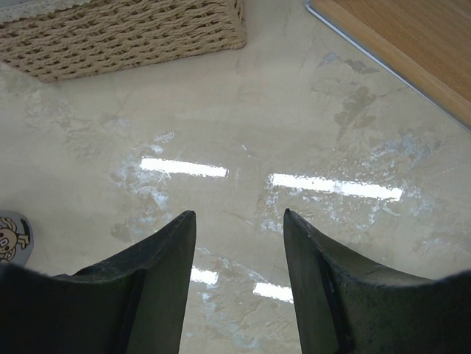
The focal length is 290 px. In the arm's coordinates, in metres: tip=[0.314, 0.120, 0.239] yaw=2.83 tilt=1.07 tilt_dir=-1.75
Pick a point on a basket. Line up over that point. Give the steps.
Basket: pixel (96, 37)
Where the gripper would land: (281, 226)
Error right in the image ~ -0.217 m
Error up in the image ~ 0.233 m
Image right, in the arm's axes = (cos(yaw), sin(yaw)) = (cos(2.83), sin(2.83)) = (-0.952, 0.307)
Image up, in the arm's axes = (-sin(yaw), cos(yaw)) = (-0.307, -0.952)
Move = error right * image right + error up * image up = -0.217 * (-0.952, 0.307) + 0.233 * (-0.307, -0.952) = (0.135, -0.288) m
New position = tip + move = (0.314, 0.120) + (0.135, -0.288) = (0.449, -0.168) m
Distance to move = sqrt(0.135**2 + (-0.288)**2) = 0.318 m
Lined up to begin with (within 0.02 m)? 0.318 >= 0.02, so no
